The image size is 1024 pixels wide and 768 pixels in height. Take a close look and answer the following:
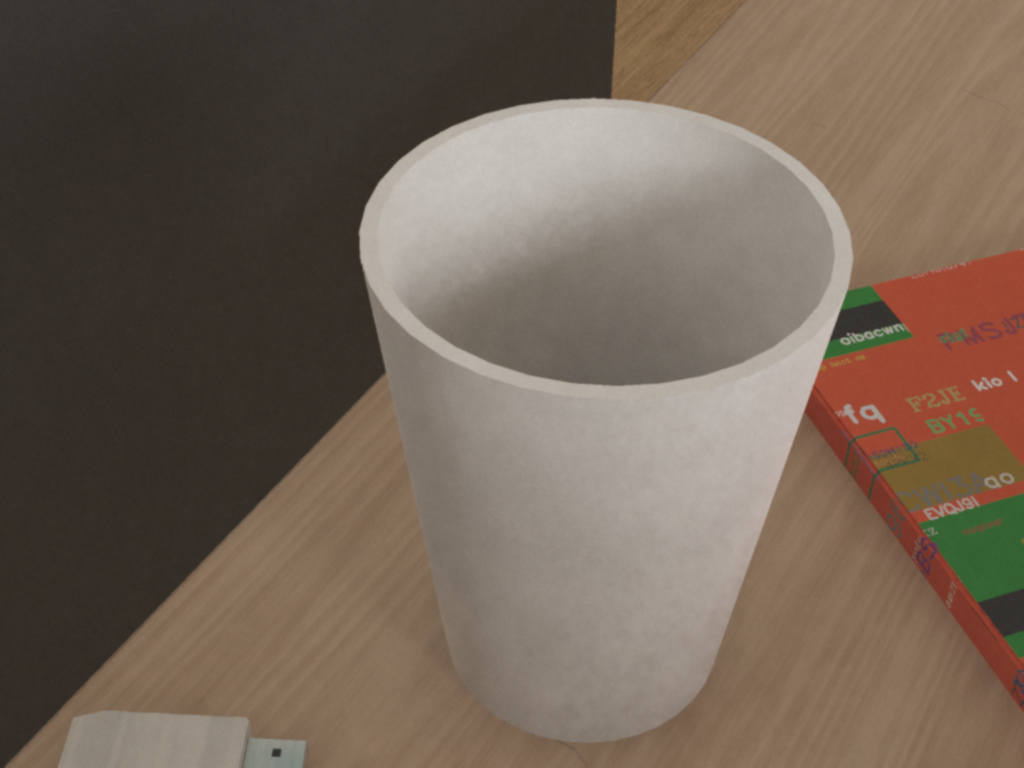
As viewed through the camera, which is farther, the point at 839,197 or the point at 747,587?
the point at 839,197

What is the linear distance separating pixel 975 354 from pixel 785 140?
0.378 feet

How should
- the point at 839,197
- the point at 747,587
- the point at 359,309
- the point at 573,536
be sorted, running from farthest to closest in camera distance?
the point at 359,309, the point at 839,197, the point at 747,587, the point at 573,536

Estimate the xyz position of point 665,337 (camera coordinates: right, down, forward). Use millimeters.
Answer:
(32, -10, 322)

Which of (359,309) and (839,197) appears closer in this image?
(839,197)

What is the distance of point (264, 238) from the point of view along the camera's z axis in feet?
1.810

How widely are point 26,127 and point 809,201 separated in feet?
0.794

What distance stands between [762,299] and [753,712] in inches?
3.50

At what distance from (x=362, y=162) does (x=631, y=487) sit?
362mm

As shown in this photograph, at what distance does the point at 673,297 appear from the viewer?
0.316m

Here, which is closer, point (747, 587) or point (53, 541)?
point (747, 587)

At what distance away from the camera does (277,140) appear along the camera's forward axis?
0.537m

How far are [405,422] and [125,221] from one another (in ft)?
0.772

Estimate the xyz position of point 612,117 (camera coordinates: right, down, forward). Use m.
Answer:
(0.019, -0.051, 0.297)

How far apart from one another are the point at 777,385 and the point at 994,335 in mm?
172

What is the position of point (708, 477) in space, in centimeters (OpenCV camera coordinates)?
(3.2, 1.5, 25.8)

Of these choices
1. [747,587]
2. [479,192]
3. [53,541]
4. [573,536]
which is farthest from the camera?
[53,541]

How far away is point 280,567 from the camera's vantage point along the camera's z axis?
353mm

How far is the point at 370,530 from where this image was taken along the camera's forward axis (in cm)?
36.2

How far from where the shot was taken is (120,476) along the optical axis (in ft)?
1.724

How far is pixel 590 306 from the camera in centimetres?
32.3

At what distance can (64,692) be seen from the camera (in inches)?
21.33

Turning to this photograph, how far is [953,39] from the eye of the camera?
52.7cm
